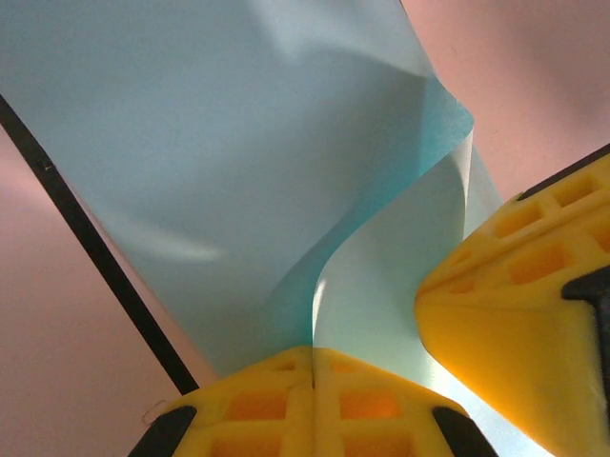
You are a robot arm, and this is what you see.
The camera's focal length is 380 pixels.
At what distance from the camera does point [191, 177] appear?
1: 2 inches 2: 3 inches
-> 2
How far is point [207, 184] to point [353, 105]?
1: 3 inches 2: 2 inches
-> 2
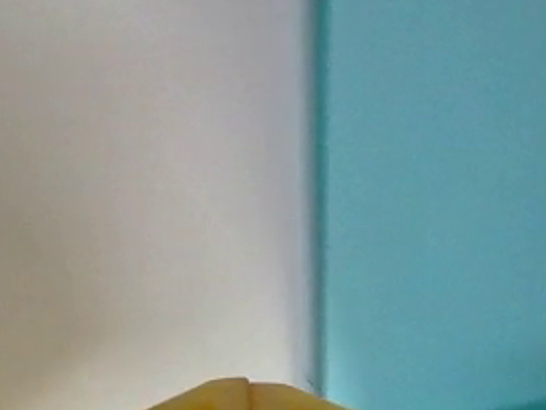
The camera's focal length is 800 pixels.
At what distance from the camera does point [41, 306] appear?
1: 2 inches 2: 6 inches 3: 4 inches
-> 3
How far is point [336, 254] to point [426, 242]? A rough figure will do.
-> 1 inch
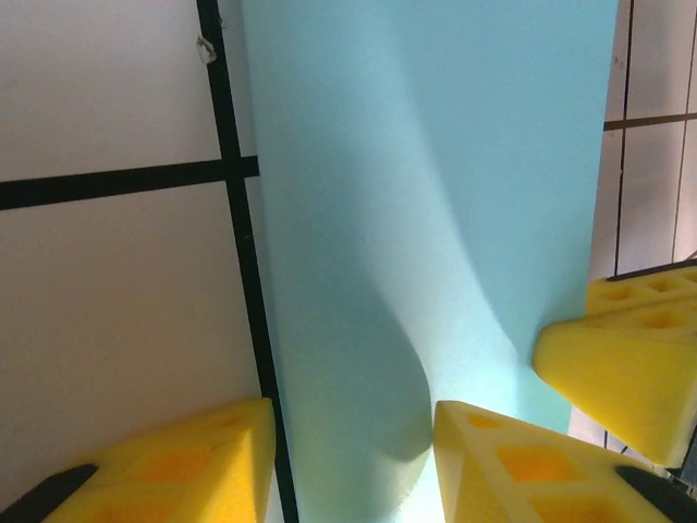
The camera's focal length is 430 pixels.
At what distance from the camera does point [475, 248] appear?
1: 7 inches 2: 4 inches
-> 2
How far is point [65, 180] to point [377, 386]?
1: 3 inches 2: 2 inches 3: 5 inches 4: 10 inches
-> 1
